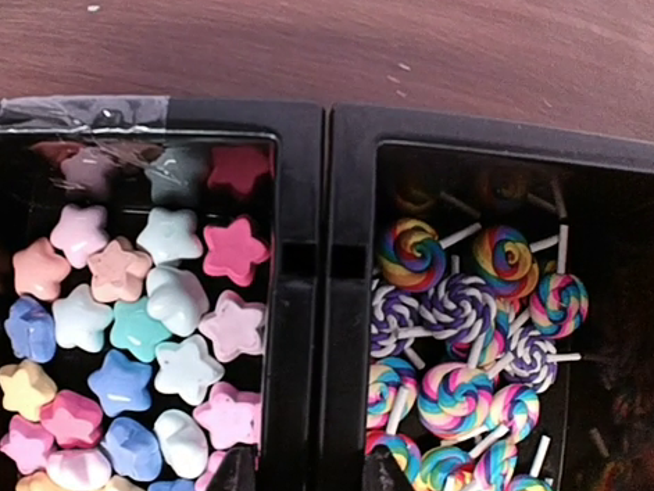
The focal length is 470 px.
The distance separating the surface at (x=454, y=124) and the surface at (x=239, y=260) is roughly 3.0 inches.
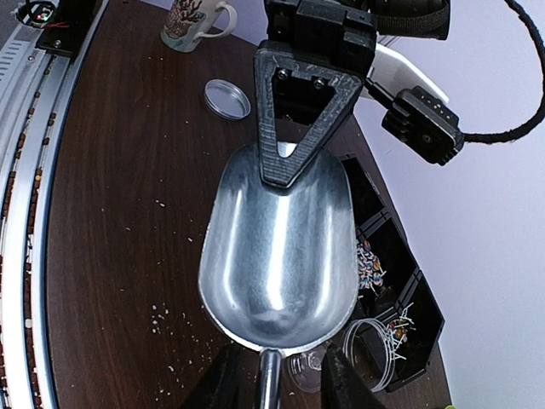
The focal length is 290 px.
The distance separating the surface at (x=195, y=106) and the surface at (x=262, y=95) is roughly 12.1 inches.
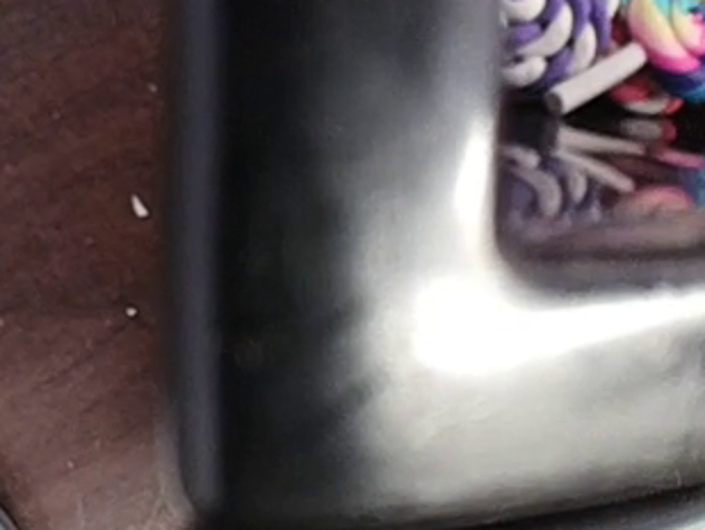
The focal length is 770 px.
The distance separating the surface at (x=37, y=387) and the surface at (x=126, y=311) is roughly 1.0 inches.
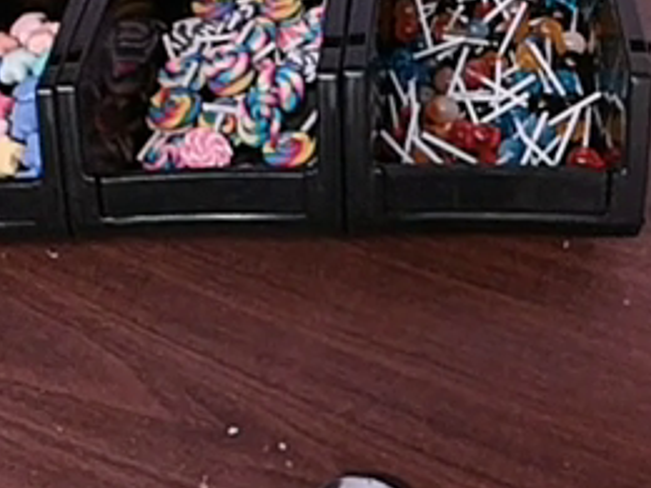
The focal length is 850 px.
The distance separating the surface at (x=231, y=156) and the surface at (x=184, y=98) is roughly 1.7 inches.
